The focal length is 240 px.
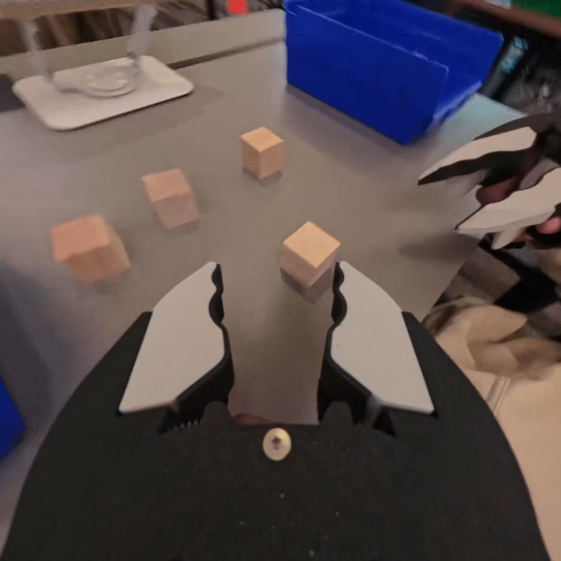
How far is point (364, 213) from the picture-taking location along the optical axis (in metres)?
0.294

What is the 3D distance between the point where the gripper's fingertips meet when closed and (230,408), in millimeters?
117

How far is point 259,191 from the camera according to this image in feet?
0.976

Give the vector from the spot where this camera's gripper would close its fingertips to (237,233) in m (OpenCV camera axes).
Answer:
(-0.046, -0.042, 0.117)

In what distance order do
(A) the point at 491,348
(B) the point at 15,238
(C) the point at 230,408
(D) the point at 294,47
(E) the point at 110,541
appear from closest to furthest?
(E) the point at 110,541 < (C) the point at 230,408 < (B) the point at 15,238 < (A) the point at 491,348 < (D) the point at 294,47

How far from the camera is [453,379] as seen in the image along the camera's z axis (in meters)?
0.066

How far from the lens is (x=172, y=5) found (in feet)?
8.915

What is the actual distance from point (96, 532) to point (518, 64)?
288.7cm

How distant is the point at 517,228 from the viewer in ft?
0.641

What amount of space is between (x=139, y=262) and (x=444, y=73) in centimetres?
41.3

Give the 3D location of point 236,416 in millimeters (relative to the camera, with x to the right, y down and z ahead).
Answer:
(-32, 100, 172)

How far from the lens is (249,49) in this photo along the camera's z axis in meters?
0.515

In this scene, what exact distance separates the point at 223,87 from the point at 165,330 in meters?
0.499

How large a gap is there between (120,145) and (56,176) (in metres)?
0.085

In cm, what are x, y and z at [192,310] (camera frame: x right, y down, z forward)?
(-3.4, 1.2, 9.0)

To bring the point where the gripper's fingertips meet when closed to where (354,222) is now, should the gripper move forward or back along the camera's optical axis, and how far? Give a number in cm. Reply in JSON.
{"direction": "forward", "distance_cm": 14.1}

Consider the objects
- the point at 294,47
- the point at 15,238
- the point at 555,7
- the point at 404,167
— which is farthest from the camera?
the point at 555,7

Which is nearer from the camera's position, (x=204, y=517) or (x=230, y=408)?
(x=204, y=517)

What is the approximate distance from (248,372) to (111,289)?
146 millimetres

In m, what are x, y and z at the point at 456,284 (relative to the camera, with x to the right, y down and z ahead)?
(0.864, 0.021, 1.155)

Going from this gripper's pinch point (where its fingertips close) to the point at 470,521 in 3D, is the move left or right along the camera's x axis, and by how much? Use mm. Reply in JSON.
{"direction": "right", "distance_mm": 33}

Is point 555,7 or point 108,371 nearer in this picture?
point 108,371

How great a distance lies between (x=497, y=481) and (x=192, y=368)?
2.91 inches

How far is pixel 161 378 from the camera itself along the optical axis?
0.066 m

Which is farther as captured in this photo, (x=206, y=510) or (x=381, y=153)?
(x=381, y=153)

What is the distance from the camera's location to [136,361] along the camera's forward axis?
0.070m

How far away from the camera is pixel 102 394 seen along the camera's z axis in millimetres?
62
